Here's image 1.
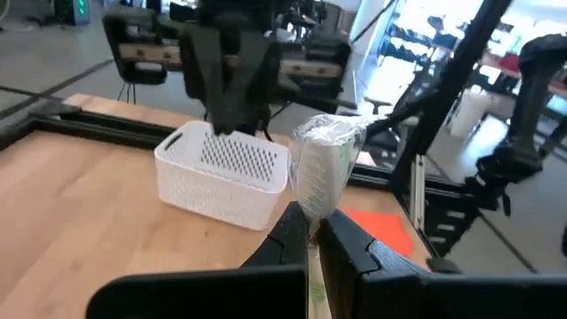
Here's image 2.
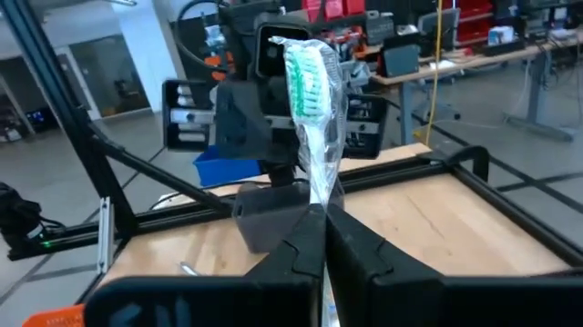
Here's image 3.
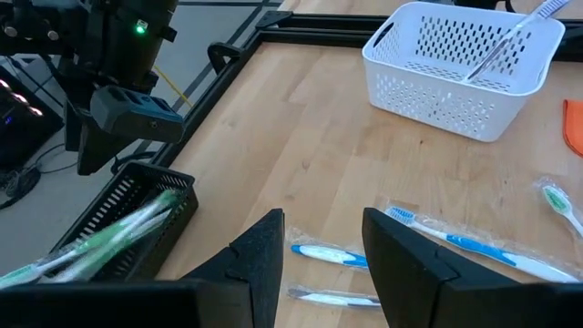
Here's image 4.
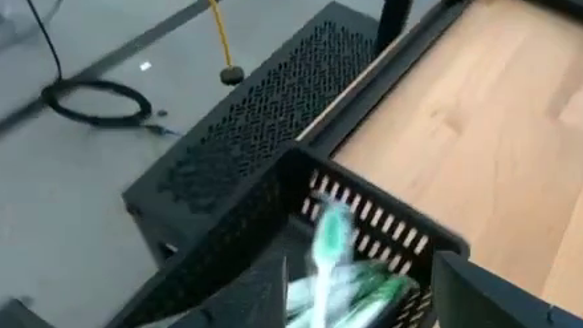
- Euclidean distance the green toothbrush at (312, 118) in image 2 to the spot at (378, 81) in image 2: 214.2cm
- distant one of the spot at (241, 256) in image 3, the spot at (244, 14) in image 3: The spot at (244, 14) in image 3
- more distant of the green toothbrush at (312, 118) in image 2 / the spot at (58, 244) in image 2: The spot at (58, 244) in image 2
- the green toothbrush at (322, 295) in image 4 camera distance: 19.2cm
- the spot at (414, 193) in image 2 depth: 59.4cm
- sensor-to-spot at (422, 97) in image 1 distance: 53.9cm
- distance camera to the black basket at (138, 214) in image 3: 35.9cm
